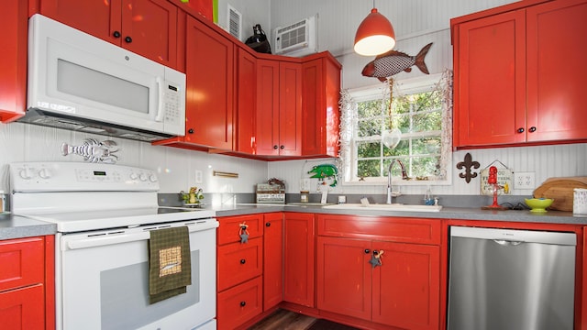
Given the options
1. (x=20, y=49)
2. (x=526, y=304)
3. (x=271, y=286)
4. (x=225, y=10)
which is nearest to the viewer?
(x=20, y=49)

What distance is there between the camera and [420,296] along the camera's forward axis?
211 cm

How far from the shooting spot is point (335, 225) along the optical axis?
95.3 inches

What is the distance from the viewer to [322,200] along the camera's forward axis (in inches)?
123

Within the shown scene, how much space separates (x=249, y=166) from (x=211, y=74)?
1119 millimetres

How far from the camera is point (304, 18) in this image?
3369 mm

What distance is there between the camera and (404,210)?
2.16 meters

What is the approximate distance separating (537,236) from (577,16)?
142cm

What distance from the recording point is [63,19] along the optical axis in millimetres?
1548

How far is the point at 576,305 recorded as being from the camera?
1.69m

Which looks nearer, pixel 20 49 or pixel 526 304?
pixel 20 49

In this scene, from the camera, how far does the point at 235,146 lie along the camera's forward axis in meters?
2.63

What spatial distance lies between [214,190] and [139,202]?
75 centimetres

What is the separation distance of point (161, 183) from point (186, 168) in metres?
0.26

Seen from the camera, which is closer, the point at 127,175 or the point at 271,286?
the point at 127,175

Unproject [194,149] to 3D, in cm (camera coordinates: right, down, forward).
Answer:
(-81, -13, 264)

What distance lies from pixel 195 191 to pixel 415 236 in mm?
1677

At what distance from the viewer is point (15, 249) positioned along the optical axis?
115 cm

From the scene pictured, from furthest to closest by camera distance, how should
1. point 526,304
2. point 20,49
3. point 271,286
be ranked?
point 271,286
point 526,304
point 20,49

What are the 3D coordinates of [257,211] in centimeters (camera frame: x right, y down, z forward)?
(-27, 34, 236)

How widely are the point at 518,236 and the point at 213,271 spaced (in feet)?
5.90

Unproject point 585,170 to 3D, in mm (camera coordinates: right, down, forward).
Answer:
(2015, 41, 2201)
